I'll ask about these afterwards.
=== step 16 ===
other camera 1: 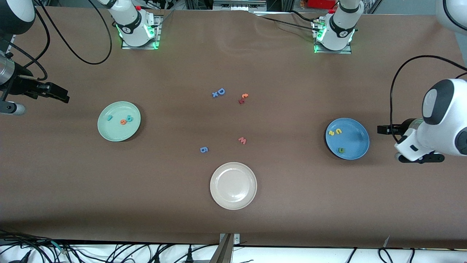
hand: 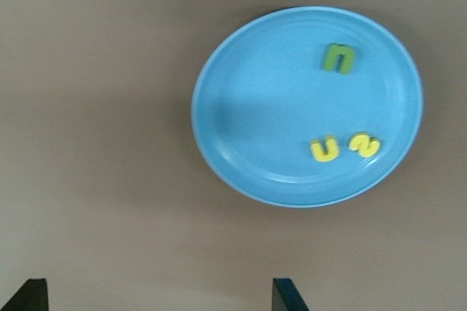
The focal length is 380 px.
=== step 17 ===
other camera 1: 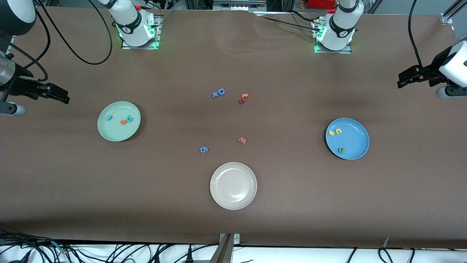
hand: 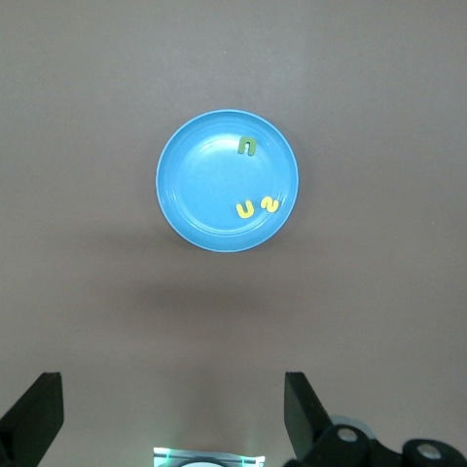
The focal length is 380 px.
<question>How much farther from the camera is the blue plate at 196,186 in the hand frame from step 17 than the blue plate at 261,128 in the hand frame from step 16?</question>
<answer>17.6 centimeters</answer>
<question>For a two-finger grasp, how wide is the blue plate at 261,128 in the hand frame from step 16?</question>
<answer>19.3 centimeters</answer>
